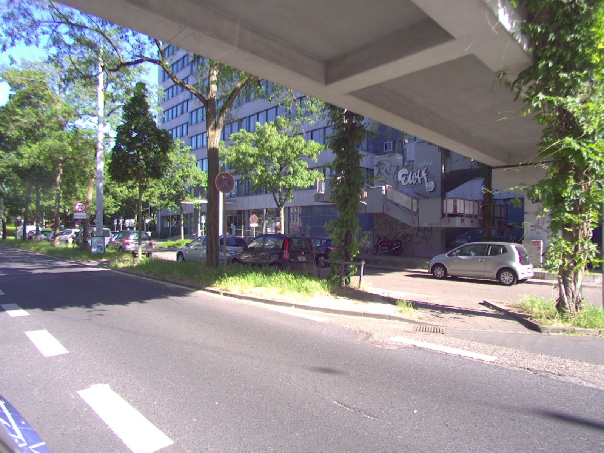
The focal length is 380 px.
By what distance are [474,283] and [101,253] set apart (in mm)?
17628

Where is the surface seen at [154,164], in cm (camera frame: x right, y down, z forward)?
(-602, -250, 1551)

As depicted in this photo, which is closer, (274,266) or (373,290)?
(373,290)

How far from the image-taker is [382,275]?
1584 cm

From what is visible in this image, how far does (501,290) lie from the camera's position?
38.0ft

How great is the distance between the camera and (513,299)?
9824 millimetres

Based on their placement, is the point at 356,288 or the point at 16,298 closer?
the point at 16,298

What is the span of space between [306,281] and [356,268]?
76.7 inches

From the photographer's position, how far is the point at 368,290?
10.9 m

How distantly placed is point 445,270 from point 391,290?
4.15 m

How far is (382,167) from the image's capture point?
22.9 meters

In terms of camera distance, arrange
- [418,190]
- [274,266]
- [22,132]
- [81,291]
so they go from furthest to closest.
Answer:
[22,132] > [418,190] > [274,266] > [81,291]

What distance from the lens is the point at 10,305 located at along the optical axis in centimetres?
776

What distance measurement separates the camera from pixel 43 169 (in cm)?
2929

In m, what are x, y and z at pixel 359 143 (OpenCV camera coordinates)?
(1.67, -2.31, 10.79)

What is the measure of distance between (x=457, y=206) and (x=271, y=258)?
30.5ft

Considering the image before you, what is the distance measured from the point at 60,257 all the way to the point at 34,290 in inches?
527

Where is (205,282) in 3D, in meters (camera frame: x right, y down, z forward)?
(-2.67, 1.52, 10.49)

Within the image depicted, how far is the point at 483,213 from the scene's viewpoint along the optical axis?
1823 cm

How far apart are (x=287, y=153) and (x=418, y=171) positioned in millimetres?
9335

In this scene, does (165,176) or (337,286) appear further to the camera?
(165,176)

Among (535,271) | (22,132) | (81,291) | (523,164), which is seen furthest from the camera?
(22,132)

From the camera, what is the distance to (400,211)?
18.5 m
